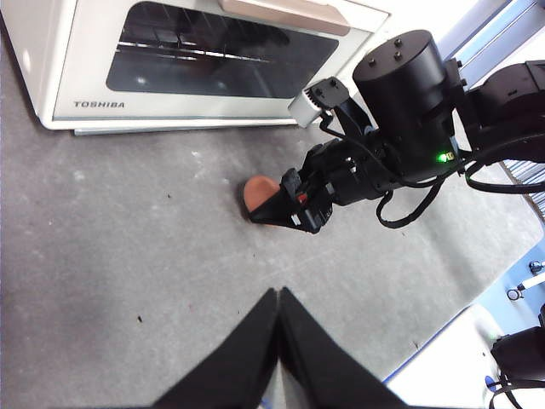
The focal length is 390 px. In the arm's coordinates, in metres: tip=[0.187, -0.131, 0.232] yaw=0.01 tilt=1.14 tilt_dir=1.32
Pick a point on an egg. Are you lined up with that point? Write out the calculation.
Egg: at (256, 192)
Going straight down, the gripper lands: below the image
Gap right in the image ≈ 0.069 m
Gap up in the image ≈ 0.218 m
Image right, in the arm's axes = (cos(yaw), sin(yaw)) = (cos(0.01), sin(0.01)) = (1.000, 0.010)
Image up, in the arm's axes = (-sin(yaw), cos(yaw)) = (-0.010, 1.000)
Move = gap right * image right + gap up * image up = 0.069 * (1.000, 0.010) + 0.218 * (-0.010, 1.000) = (0.067, 0.219) m
Goal = tip + move = (0.187, -0.131) + (0.067, 0.219) = (0.254, 0.088) m
Distance to move = sqrt(0.067^2 + 0.219^2) = 0.229 m
Lined up (within 0.02 m)? 0.229 >= 0.02, so no
